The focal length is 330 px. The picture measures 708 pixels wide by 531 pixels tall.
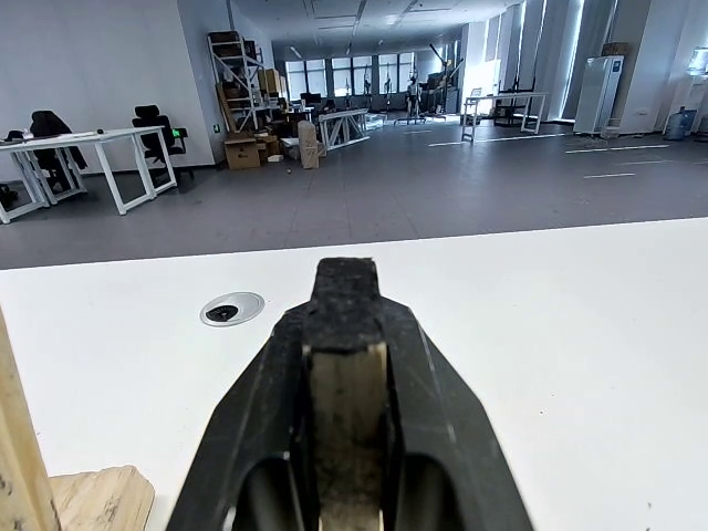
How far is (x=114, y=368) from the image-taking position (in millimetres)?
235

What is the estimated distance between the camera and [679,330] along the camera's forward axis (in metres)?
0.227

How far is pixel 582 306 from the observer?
0.840 ft

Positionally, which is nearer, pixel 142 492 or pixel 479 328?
pixel 142 492

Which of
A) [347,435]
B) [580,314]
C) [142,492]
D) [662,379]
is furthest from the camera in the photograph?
[580,314]

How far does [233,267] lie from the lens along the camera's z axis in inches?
14.07

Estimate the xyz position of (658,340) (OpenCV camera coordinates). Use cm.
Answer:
(20.2, 3.5, 22.0)

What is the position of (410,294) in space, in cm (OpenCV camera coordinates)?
(5.1, 0.7, 28.7)

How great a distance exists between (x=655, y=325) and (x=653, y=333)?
11mm

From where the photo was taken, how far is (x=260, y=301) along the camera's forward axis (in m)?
0.297

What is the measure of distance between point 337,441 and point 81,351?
27.9 cm

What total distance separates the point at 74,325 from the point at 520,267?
0.398 m

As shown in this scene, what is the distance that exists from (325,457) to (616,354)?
0.227 meters

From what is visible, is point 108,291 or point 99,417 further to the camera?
point 108,291

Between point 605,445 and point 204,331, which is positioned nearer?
point 605,445

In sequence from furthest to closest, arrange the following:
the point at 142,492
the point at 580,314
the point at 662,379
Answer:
the point at 580,314 → the point at 662,379 → the point at 142,492

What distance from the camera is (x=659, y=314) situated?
24.2 cm

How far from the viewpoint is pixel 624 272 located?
0.964ft

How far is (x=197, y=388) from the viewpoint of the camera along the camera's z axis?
0.213 meters

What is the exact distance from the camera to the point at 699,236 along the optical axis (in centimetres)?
34.1

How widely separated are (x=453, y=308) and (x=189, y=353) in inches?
7.91

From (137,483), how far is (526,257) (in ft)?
1.117

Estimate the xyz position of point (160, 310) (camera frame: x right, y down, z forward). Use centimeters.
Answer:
(-16.7, 2.1, 29.7)
